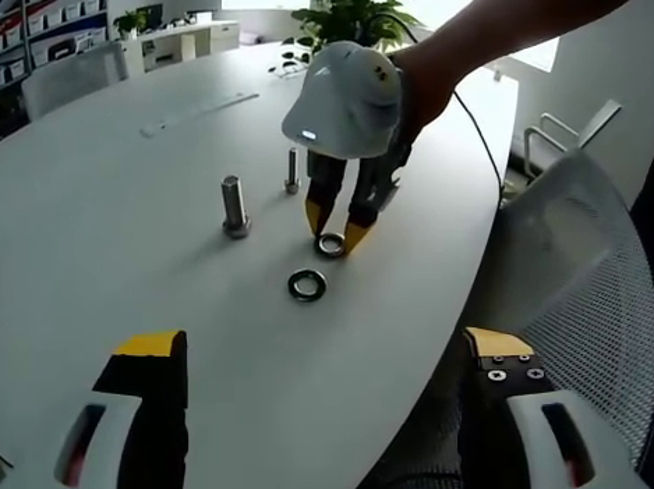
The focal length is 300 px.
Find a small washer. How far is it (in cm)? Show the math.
Location: (306, 273)
Endpoints: (287, 285), (325, 285)
Apparent size = 325 - 287 = 38 px
Physical size ≈ 3.5 cm
Distance from the camera = focal length * physical size / apparent size = 300 * 3.5 / 38 = 27.6 cm
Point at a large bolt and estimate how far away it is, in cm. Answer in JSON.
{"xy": [237, 222], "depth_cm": 30.7}
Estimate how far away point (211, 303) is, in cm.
24.8
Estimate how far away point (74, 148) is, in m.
0.473
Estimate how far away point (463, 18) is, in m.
0.195
